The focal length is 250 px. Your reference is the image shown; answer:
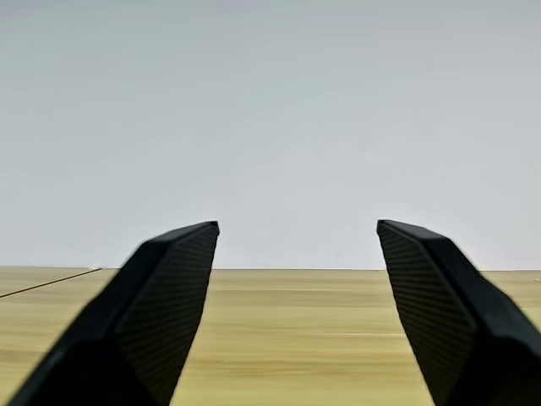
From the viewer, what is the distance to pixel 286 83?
22.43 inches

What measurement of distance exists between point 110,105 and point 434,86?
2.417ft

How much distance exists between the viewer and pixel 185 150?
0.607 m

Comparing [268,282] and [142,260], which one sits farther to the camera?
[268,282]

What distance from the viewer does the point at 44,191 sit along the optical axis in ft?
2.056

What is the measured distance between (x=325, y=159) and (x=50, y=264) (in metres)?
0.732

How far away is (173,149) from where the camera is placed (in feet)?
1.996

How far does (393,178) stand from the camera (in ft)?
1.938

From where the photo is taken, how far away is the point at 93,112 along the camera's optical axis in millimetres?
607

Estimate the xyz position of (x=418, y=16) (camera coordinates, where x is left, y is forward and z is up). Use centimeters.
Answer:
(-30.4, 54.3, 42.8)

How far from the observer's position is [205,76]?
57.9 centimetres

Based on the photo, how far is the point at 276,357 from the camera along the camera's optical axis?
321mm

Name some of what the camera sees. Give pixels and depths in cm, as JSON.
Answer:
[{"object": "plain pale wall", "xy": [270, 102], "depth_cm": 57.8}]

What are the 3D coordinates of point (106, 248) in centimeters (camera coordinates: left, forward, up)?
(43.1, 64.9, -8.0)

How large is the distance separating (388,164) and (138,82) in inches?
23.84

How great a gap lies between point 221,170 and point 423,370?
587 mm

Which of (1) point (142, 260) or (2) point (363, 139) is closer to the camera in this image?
(1) point (142, 260)

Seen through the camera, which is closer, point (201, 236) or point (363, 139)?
point (201, 236)
